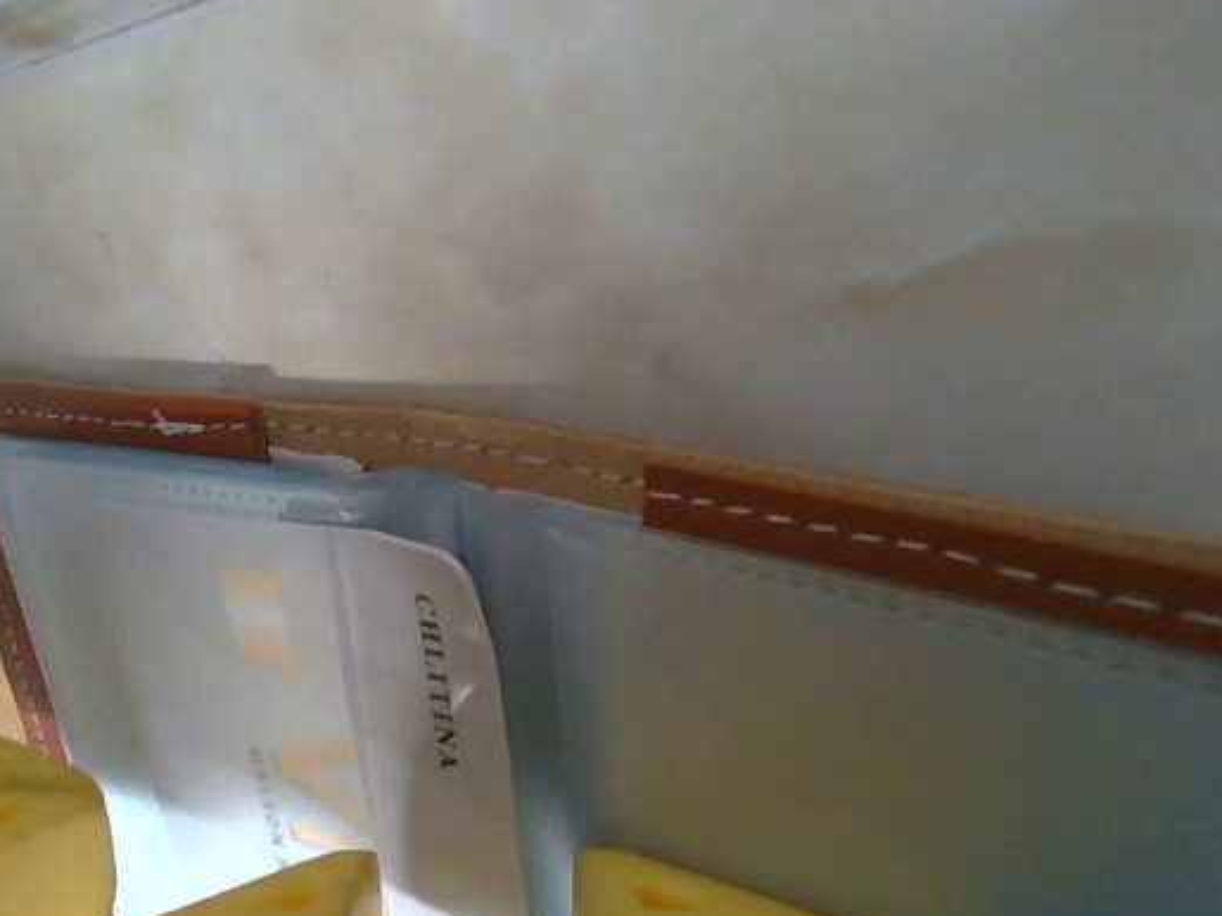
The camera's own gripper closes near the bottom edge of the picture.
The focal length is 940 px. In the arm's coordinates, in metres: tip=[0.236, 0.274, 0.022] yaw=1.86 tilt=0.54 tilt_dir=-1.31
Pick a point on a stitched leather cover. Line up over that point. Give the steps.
Stitched leather cover: pixel (1128, 580)
Going straight down, the gripper lands at: (490, 880)
Offset right in the picture ≈ 0.045 m
Offset up in the picture ≈ 0.043 m
Picture right, in the arm's axes = (cos(yaw), sin(yaw)) = (cos(1.86), sin(1.86)) = (-0.285, 0.958)
Picture up, in the arm's axes = (-sin(yaw), cos(yaw)) = (-0.958, -0.285)
Move = offset right × picture right + offset up × picture up = 0.045 × (-0.285, 0.958) + 0.043 × (-0.958, -0.285) = (-0.054, 0.031) m
New position = tip + move = (0.236, 0.274) + (-0.054, 0.031) = (0.182, 0.305) m
Length of the move = √((-0.054)² + 0.031²) = 0.062 m
Lined up before the move (within 0.02 m)? 0.062 ≥ 0.02, so no
